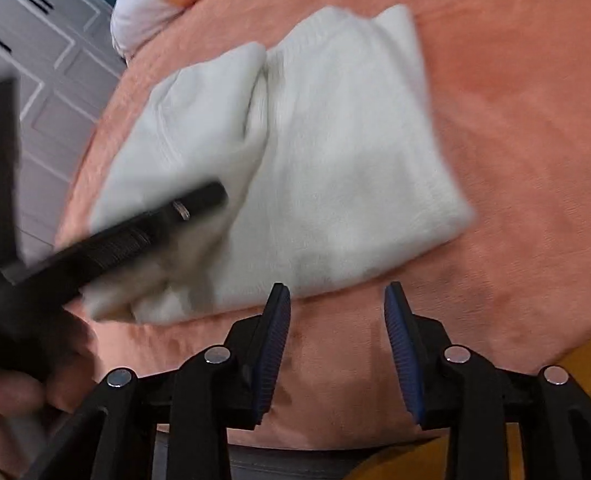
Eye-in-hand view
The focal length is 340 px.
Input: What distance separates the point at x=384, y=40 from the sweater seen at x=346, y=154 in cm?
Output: roughly 9.5 centimeters
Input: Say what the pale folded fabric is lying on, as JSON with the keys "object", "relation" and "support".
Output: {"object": "pale folded fabric", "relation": "on", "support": "orange-pink cloth surface"}
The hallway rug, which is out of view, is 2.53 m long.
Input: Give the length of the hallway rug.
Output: 2.53 m
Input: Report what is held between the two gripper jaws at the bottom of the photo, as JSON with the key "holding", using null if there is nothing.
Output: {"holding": null}
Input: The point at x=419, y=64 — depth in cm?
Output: It's 18.0 centimeters away.
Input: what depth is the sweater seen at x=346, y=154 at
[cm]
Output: 17.6 centimeters.
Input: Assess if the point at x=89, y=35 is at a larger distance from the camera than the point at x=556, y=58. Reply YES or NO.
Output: YES
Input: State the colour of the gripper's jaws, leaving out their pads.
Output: The gripper's jaws are black.
